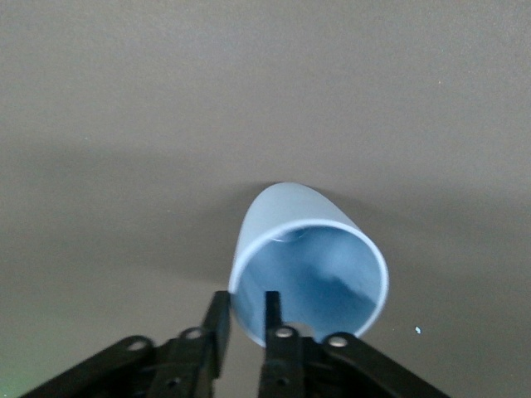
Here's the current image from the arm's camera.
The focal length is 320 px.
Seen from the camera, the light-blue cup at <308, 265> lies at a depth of 0.228 m.
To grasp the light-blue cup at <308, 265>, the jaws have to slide right.
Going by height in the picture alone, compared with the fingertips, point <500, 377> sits lower.
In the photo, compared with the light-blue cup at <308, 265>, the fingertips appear lower.
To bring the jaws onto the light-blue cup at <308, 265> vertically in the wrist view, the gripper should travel 0.012 m up.
